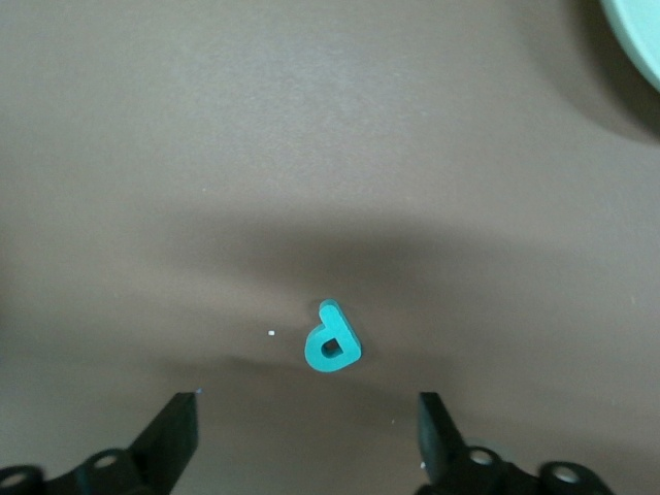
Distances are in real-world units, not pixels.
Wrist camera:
Input: Can you measure the spot at pixel (326, 33) to the spot at pixel (604, 336)?
Output: 196 millimeters
Input: Not the pixel distance, the real one: how far is the spot at pixel (602, 138) from the spot at pixel (533, 433)?
Output: 150 millimeters
Input: Depth reading at the spot at pixel (320, 340)?
Output: 190 millimeters
Input: the depth at the spot at pixel (373, 322)?
Output: 196 millimeters
